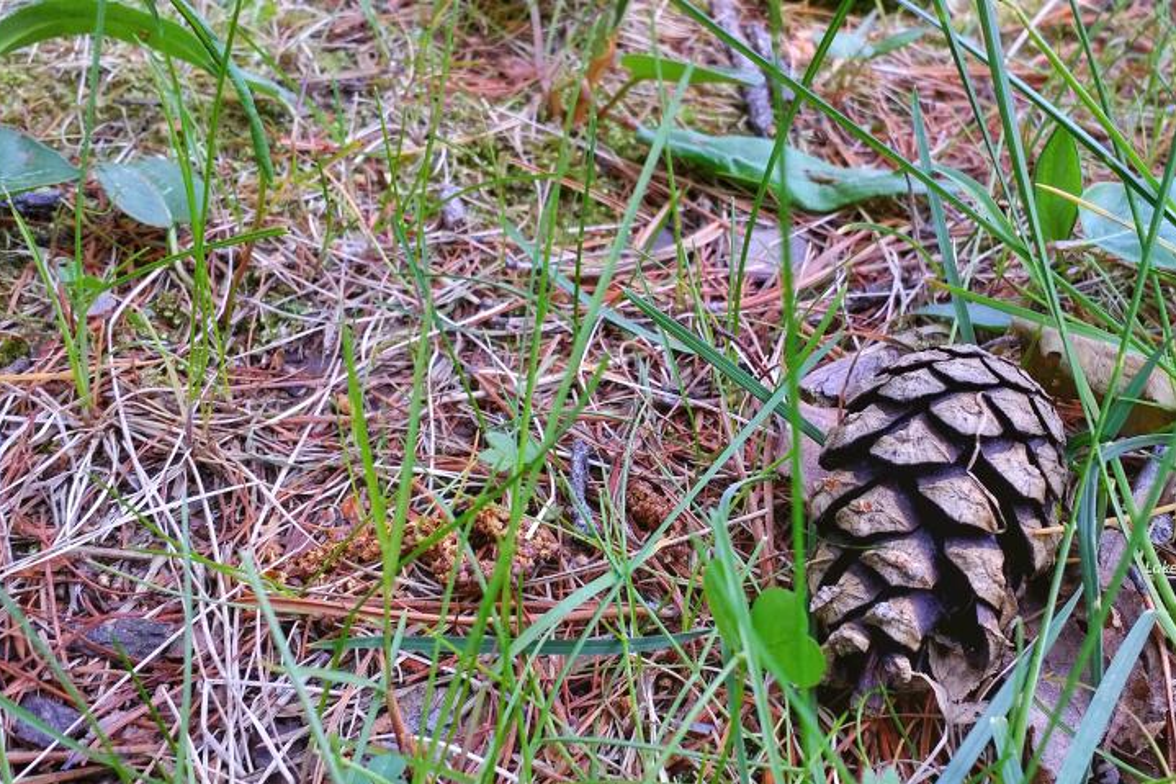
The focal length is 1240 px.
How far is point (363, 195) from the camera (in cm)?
23.6
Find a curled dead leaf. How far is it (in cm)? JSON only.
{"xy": [1098, 373], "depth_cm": 20.3}
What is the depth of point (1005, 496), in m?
0.180
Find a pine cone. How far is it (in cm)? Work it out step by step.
Location: (934, 519)
Endpoints: (866, 696), (980, 349)
Size in the image = sqrt((980 - 866)**2 + (696 - 349)**2) = 365 px
Real size ~ 5.2 cm
Distance = focal length * real size / size in the image = 1240 * 5.2 / 365 = 17.7 cm
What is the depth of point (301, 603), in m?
0.174
